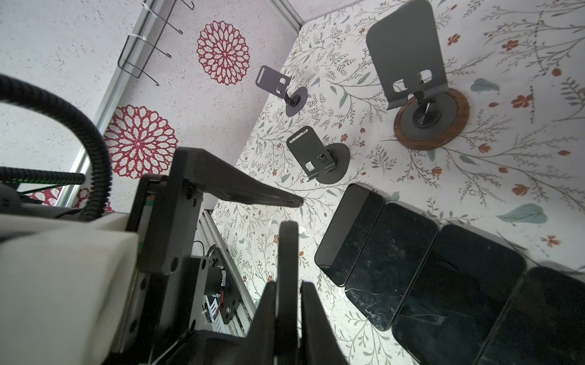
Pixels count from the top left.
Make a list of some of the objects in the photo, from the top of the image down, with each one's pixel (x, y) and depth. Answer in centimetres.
1. metal wire hook rack: [157, 13], 51.6 cm
2. gray phone stand: [403, 46], 23.4 cm
3. gray phone stand: [269, 79], 51.9 cm
4. gray phone stand: [328, 164], 35.7 cm
5. black smartphone: [352, 221], 33.0 cm
6. black smartphone: [397, 247], 27.1 cm
7. black smartphone: [466, 278], 21.5 cm

